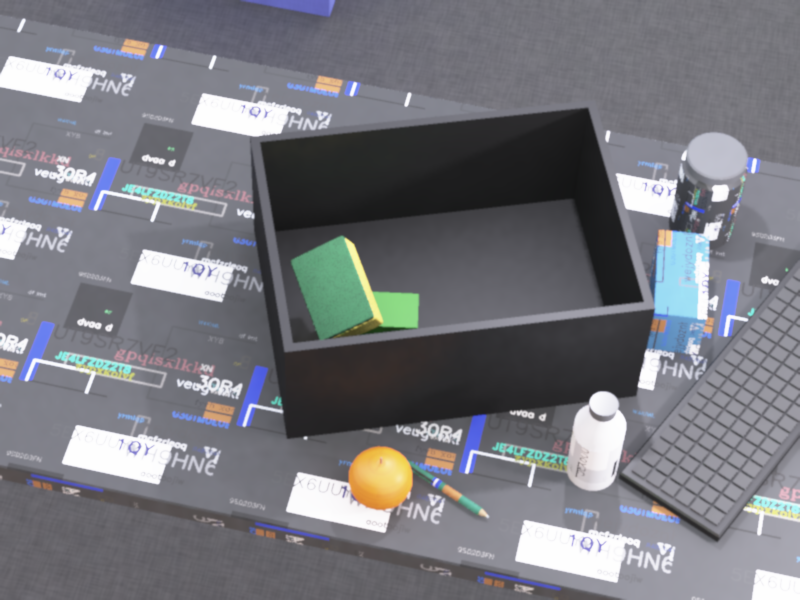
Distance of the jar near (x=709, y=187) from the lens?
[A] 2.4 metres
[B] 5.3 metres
A

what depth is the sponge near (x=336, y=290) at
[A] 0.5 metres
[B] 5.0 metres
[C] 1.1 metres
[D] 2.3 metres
D

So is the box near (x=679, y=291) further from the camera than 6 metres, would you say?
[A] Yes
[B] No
B

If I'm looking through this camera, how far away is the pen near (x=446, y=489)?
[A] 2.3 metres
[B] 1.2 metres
A

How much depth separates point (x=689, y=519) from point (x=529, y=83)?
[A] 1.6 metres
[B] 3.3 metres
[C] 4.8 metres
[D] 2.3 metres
A

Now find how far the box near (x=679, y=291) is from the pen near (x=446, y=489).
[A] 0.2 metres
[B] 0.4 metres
B

